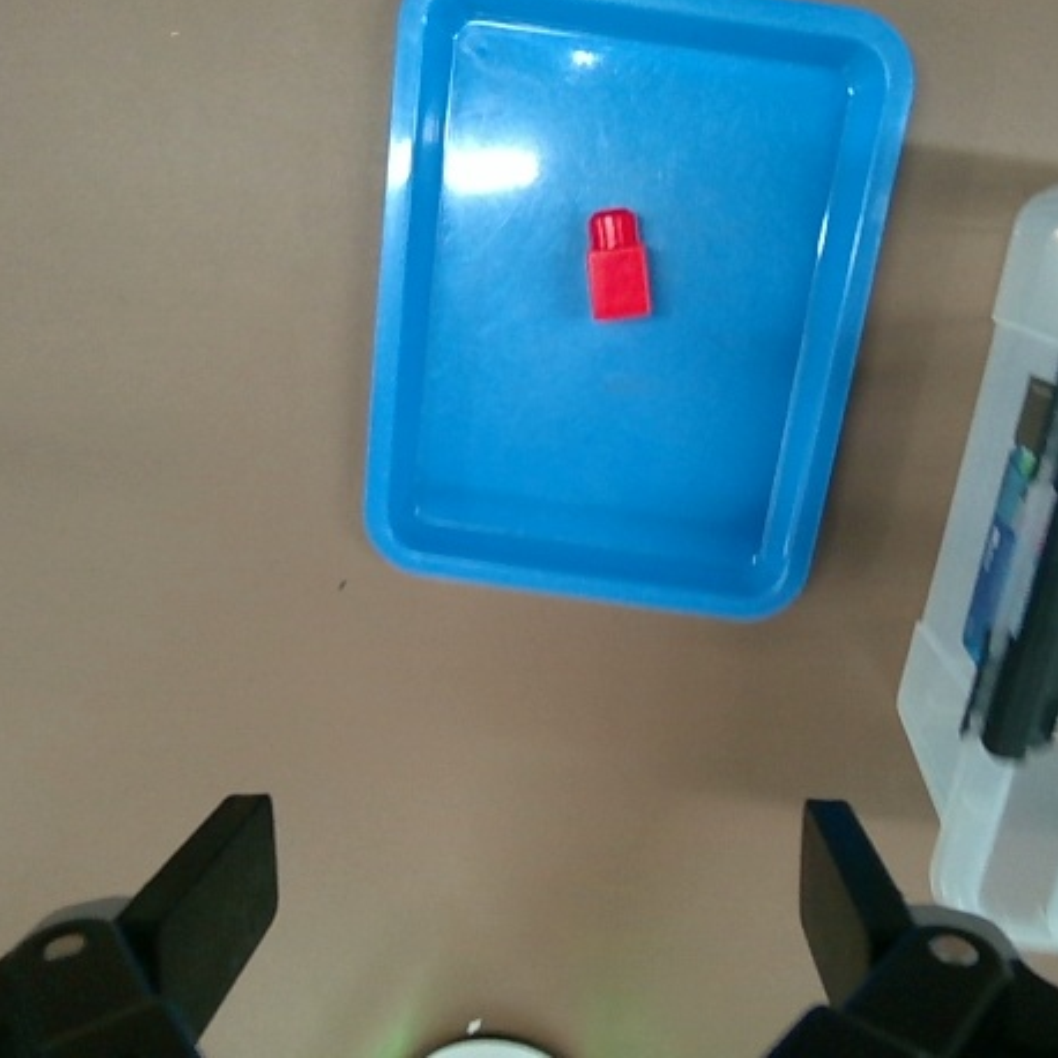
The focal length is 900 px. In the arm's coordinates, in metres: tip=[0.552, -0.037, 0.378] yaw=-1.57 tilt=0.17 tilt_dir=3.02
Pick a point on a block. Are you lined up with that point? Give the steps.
Block: at (620, 266)
Going straight down, the gripper lands at: (589, 452)
Offset right in the image ~ 0.019 m
Offset up in the image ~ 0.108 m
Image right, in the arm's axes = (cos(yaw), sin(yaw)) = (cos(-1.57), sin(-1.57)) = (0.001, -1.000)
Image up, in the arm's axes = (-sin(yaw), cos(yaw)) = (1.000, 0.001)
Move = offset right * image right + offset up * image up = 0.019 * (0.001, -1.000) + 0.108 * (1.000, 0.001) = (0.108, -0.019) m
Goal = tip + move = (0.552, -0.037) + (0.108, -0.019) = (0.660, -0.056) m
Length of the move = sqrt(0.108**2 + (-0.019)**2) = 0.110 m
Lined up (within 0.02 m)? 0.110 >= 0.02, so no
